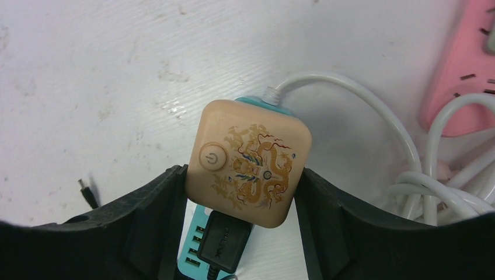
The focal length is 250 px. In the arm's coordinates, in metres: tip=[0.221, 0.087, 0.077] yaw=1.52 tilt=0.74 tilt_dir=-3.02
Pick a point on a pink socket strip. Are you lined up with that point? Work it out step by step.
Pink socket strip: pixel (464, 76)
Going straight down, the gripper lands at: (240, 170)
Offset right in the image ≈ 0.147 m
Offset up in the image ≈ 0.058 m
Image right, in the arm's axes = (cos(yaw), sin(yaw)) = (cos(1.52), sin(1.52)) = (0.051, 0.999)
Image up, in the arm's axes = (-sin(yaw), cos(yaw)) = (-0.999, 0.051)
Move = offset right · image right + offset up · image up = 0.147 · (0.051, 0.999) + 0.058 · (-0.999, 0.051) = (-0.050, 0.150) m
New position = tip + move = (0.221, 0.087) + (-0.050, 0.150) = (0.171, 0.237) m
Length of the move = √((-0.050)² + 0.150²) = 0.158 m
Lined up (within 0.02 m)? 0.158 ≥ 0.02, so no
